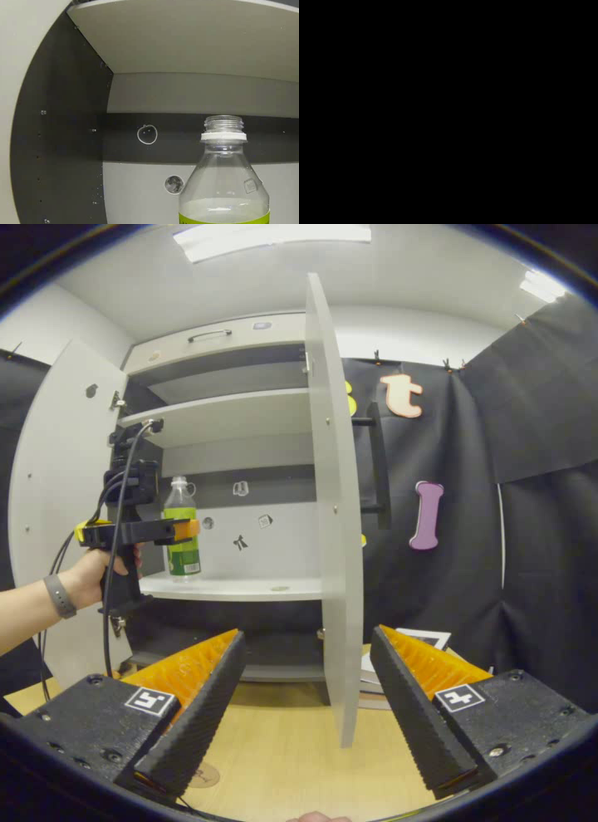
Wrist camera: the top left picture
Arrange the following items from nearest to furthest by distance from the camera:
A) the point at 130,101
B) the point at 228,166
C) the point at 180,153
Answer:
the point at 228,166 < the point at 180,153 < the point at 130,101

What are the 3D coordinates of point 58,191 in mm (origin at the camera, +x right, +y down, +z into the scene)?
(-139, 112, 240)

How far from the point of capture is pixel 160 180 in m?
0.362

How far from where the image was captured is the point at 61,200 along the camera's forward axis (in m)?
0.244

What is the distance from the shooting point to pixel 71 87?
298 millimetres

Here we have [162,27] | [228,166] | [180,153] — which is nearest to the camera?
[228,166]

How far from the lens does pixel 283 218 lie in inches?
11.32

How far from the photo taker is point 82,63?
323mm

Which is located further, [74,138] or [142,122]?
[142,122]

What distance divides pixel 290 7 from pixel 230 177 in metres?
0.268

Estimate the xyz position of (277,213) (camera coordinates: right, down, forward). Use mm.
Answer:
(249, 237, 294)

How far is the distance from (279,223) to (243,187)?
0.357 m

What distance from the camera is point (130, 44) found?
0.344 metres

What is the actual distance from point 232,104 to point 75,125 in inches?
11.77

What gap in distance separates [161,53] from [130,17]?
0.114 metres

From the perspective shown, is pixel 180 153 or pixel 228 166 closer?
pixel 228 166

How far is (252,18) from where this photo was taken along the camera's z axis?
0.228 metres

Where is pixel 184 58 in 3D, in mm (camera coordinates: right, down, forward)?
(59, -118, 370)

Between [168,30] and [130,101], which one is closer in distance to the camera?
[168,30]

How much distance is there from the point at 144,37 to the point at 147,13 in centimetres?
6.3

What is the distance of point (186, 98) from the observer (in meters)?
0.398

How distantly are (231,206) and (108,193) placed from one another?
1.132 ft

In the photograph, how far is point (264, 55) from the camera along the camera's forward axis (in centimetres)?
30.6
